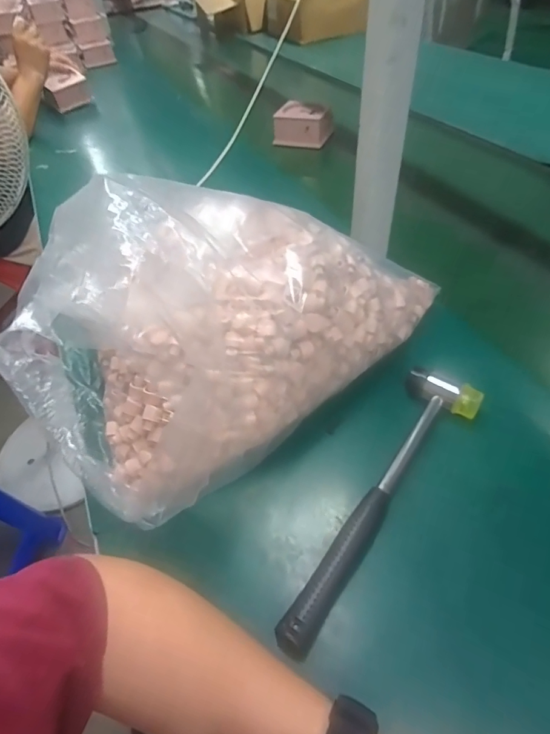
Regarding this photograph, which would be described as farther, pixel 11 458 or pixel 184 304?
pixel 11 458

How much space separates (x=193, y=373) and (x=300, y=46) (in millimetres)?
1569

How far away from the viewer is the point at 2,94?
1.833 ft

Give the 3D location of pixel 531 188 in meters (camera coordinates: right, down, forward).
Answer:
(0.471, -0.327, 0.778)

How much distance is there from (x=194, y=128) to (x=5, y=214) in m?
0.988

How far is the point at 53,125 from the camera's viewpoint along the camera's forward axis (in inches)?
45.75

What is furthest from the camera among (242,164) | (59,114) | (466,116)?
(242,164)

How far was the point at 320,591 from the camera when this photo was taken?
1.011 feet

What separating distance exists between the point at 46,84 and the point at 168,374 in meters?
1.183

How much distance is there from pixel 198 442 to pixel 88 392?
5.68 inches

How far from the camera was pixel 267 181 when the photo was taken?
4.822ft

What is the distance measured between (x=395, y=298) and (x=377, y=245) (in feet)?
0.457

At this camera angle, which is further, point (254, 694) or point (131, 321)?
point (131, 321)

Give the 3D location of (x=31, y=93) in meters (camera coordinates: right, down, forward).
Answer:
(-0.599, -0.672, 1.044)

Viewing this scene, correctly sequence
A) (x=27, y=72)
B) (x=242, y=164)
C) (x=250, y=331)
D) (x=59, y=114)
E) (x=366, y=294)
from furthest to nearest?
(x=242, y=164) → (x=59, y=114) → (x=27, y=72) → (x=366, y=294) → (x=250, y=331)

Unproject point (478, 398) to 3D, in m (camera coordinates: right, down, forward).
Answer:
(0.190, 0.029, 0.396)

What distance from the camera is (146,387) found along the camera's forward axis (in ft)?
1.200

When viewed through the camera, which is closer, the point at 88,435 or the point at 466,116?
the point at 88,435

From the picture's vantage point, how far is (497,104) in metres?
0.793

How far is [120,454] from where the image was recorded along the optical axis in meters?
0.381

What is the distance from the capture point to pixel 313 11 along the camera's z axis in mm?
1425

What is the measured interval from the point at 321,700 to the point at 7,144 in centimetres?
73.2

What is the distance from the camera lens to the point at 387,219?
54.2cm
